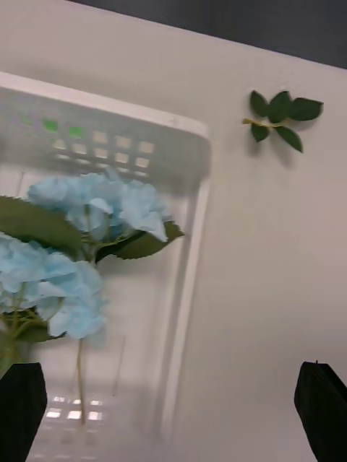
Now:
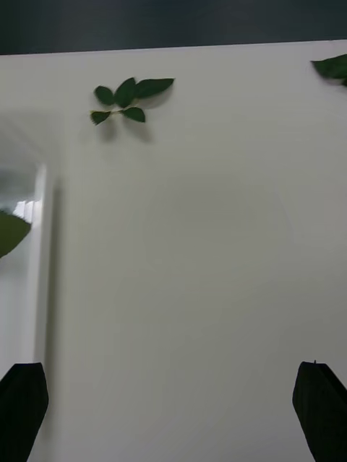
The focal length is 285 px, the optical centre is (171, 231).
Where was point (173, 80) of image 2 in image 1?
[321, 104]
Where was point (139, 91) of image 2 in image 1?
[293, 111]
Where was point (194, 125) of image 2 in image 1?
[333, 158]
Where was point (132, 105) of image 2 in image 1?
[282, 121]
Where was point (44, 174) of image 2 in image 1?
[209, 185]
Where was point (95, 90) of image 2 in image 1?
[249, 95]
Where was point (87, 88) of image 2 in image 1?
[240, 89]
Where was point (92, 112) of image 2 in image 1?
[247, 121]
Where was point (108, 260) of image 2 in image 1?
[240, 276]
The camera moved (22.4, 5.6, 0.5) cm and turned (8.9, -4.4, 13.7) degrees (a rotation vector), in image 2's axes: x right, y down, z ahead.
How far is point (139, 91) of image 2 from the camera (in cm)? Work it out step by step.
In image 1: (293, 111)
Lens distortion: small
Corrected for the turn = (293, 111) rotated by (-8.9, 4.4, -13.7) degrees = (285, 130)
Shift in x = 285 − 139 = 146 px
Pixels from centre = 285 − 171 = 114 px
Depth = (focal length × move right − pixels from centre × move ahead) / shift = (285 × 22.4 − 114 × 0.5) / 146 = (6384 − 57) / 146 = 6327 / 146 = 43.3 cm
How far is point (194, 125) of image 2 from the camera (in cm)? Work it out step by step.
In image 1: (333, 158)
Lens distortion: small
Corrected for the turn = (333, 158) rotated by (-8.9, 4.4, -13.7) degrees = (339, 162)
Shift in x = 339 − 194 = 145 px
Pixels from centre = 339 − 171 = 168 px
Depth = (focal length × move right − pixels from centre × move ahead) / shift = (285 × 22.4 − 168 × 0.5) / 145 = (6384 − 84) / 145 = 6300 / 145 = 43.4 cm
